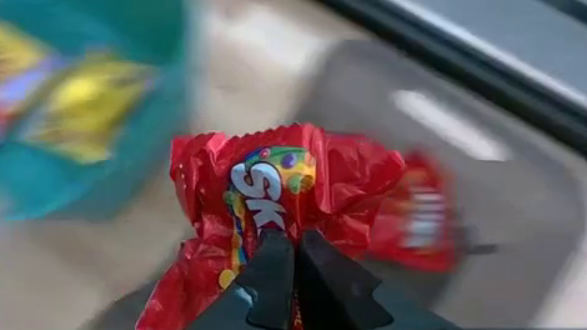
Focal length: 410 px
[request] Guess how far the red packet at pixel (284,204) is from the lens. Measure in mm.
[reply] 115
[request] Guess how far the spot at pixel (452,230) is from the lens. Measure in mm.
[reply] 248
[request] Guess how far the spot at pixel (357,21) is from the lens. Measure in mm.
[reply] 296
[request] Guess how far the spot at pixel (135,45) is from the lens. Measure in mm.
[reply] 270
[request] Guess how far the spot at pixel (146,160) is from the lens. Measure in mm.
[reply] 225
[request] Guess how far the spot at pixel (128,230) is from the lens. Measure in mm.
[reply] 240
